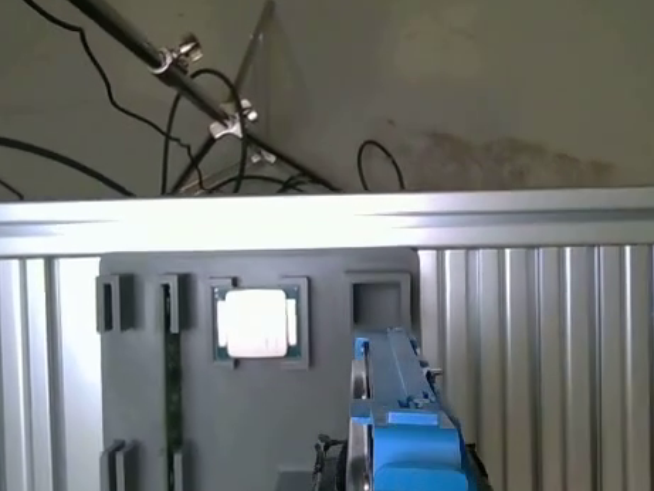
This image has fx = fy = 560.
The range from the camera to the parts holder at (253, 461) is 0.37 meters.
A straight line from the parts holder at (253, 461) to the point at (234, 24) would be 1.09 meters long.
In camera coordinates, the point at (294, 471) has a depth of 0.36 meters.
The distance from the camera to the point at (468, 254) is 0.36 meters.
Depth comparison of the point at (229, 119) and the point at (217, 476): the farther is the point at (229, 119).
The segment joining the point at (302, 17) and the point at (153, 182) has a length of 0.49 meters.
The depth of the point at (153, 182) is 1.24 meters.
The camera's distance to the point at (302, 17) comes out to 1.23 meters.
